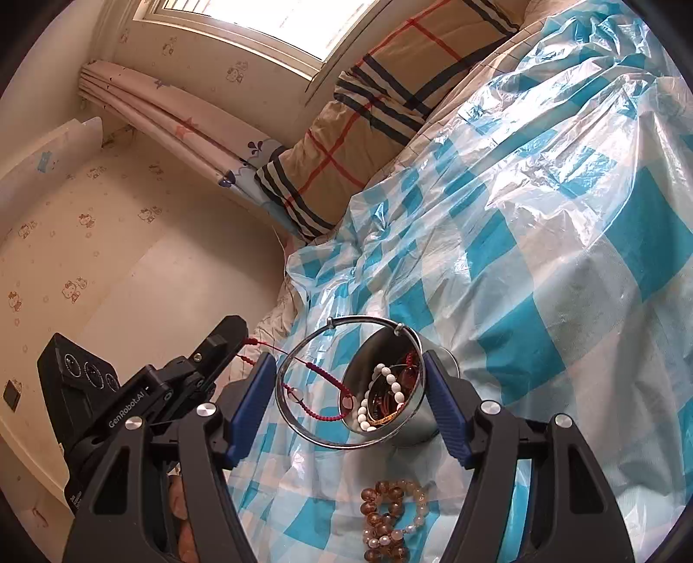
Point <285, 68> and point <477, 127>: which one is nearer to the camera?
point <477, 127>
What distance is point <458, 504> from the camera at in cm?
11.1
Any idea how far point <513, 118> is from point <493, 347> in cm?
35.5
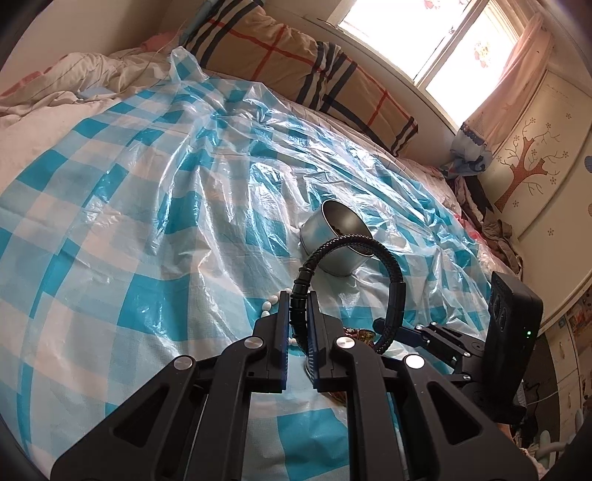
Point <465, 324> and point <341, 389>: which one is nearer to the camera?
point <341, 389>
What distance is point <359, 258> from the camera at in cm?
27.3
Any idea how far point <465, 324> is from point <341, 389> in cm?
42.2
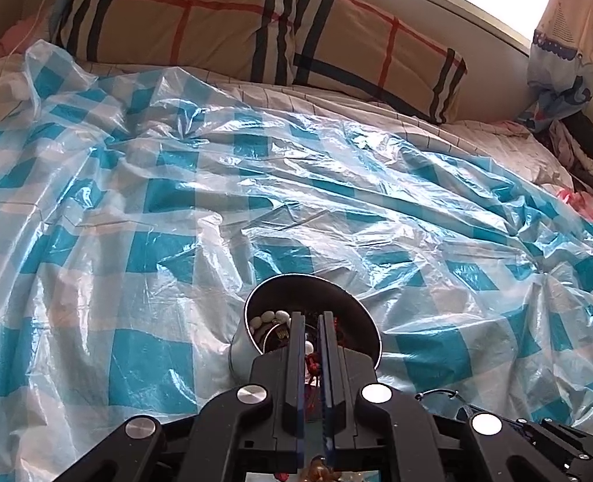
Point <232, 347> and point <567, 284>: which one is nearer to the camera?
point <232, 347>
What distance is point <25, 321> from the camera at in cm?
19.1
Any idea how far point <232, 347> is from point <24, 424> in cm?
15.3
